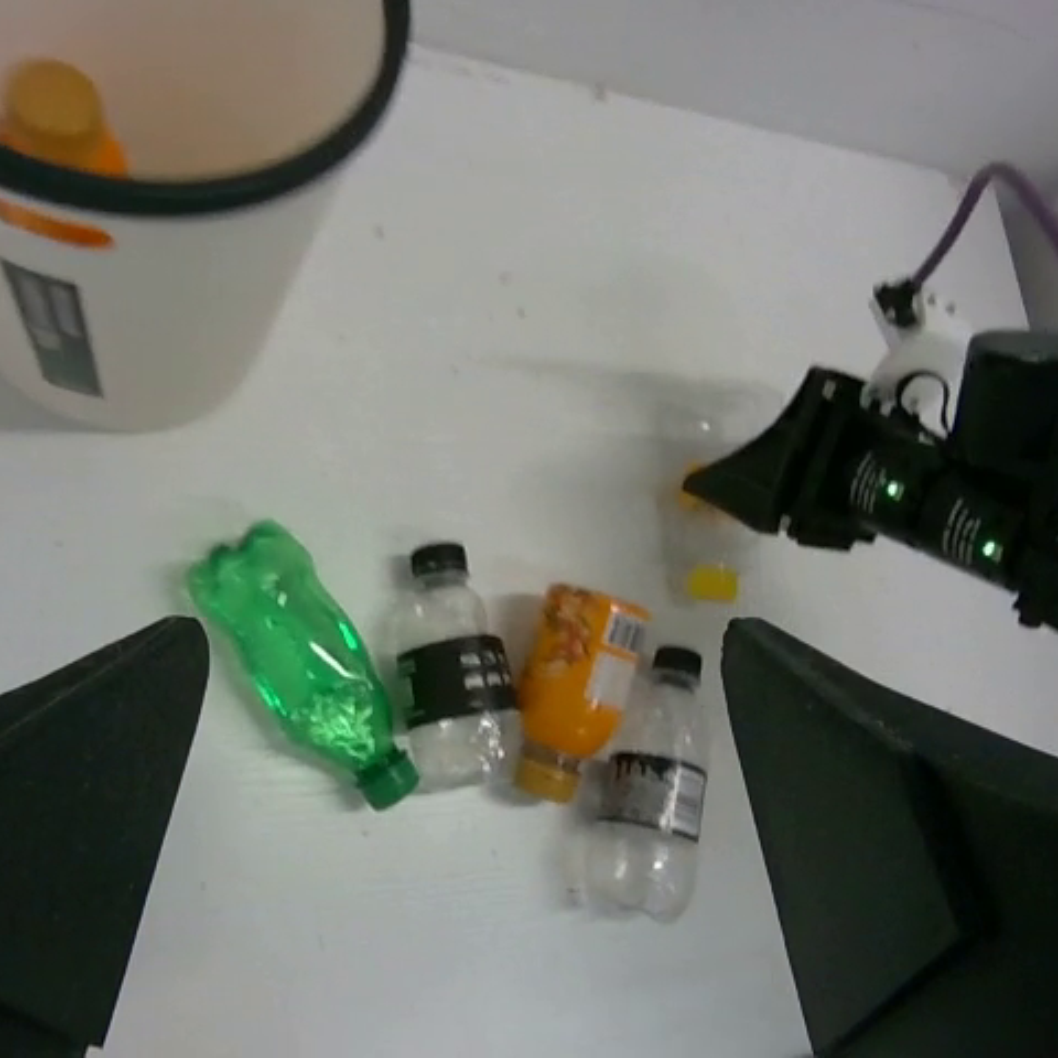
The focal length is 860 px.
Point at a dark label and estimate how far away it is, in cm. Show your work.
Location: (457, 677)
Edge pixels: (409, 687), (509, 669)
Span in pixels = √((509 - 409)² + (687 - 669)²) = 102 px
Real span ≈ 5.4 cm
Depth = focal length × real span / span in pixels = 860 × 5.4 / 102 = 45.5 cm
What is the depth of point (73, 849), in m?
0.105
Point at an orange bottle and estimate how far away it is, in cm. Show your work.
Location: (574, 684)
Edge pixels: (543, 796), (602, 592)
Span in pixels = √((602 - 543)² + (796 - 592)²) = 212 px
Real span ≈ 11.7 cm
Depth = focal length × real span / span in pixels = 860 × 11.7 / 212 = 47.5 cm
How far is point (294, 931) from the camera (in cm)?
43.6
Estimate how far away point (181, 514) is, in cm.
46.9
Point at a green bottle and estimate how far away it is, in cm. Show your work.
Location: (305, 660)
Edge pixels: (231, 547), (401, 797)
Span in pixels = √((401 - 231)² + (797 - 547)²) = 302 px
Real span ≈ 15.3 cm
Depth = focal length × real span / span in pixels = 860 × 15.3 / 302 = 43.6 cm
